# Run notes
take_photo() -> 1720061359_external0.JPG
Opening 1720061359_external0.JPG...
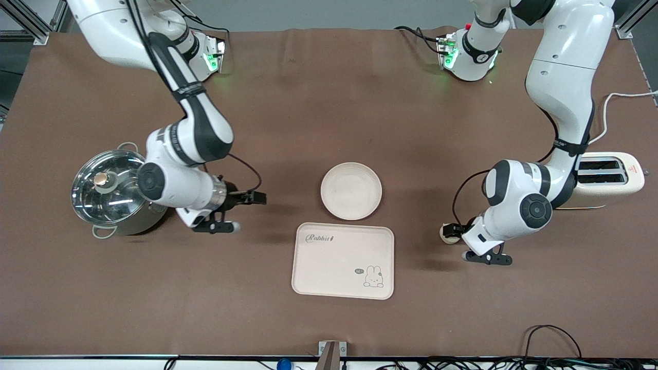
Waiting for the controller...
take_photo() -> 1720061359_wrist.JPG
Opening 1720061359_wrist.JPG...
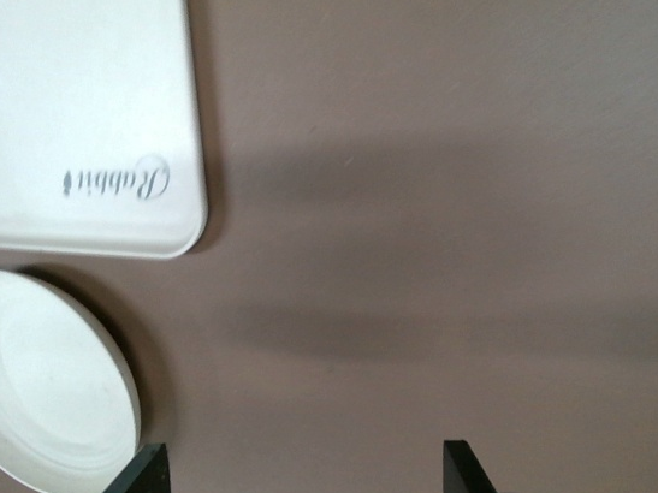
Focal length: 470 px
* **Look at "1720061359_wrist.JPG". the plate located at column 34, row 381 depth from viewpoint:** 369 millimetres.
